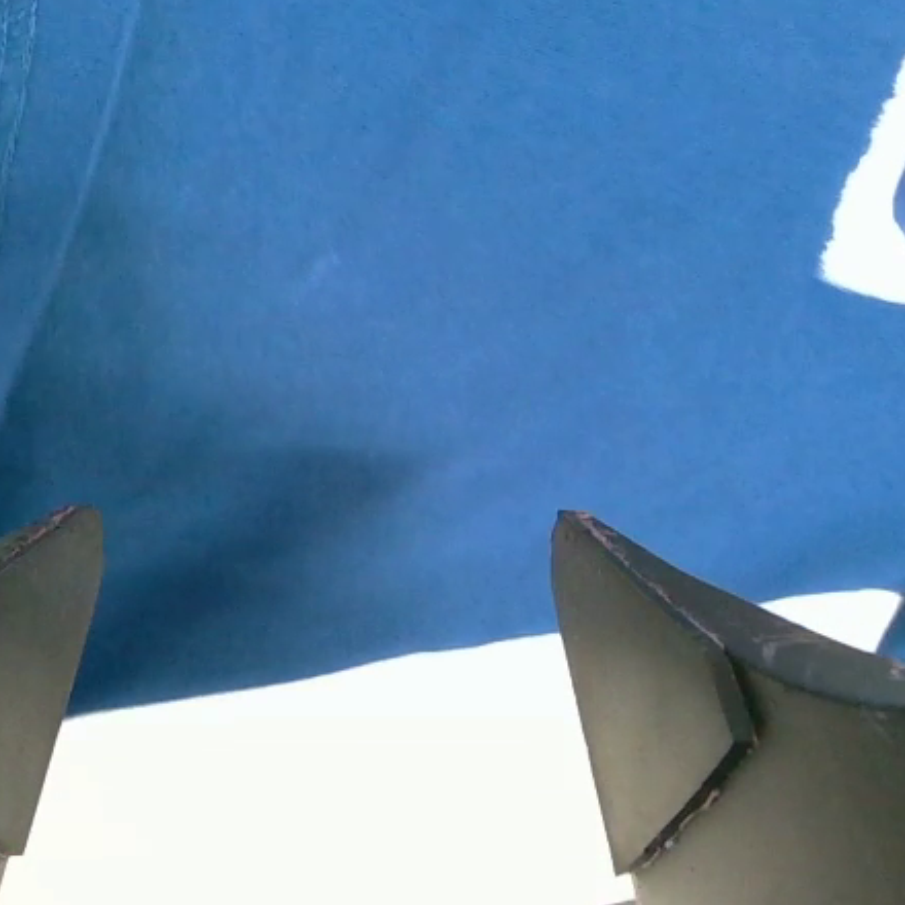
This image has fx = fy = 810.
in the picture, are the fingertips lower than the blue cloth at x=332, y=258 Yes.
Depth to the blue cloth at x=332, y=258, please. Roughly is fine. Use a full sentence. From where the picture was taken, the blue cloth at x=332, y=258 is about 0.18 m away.
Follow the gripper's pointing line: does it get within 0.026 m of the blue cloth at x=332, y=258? yes
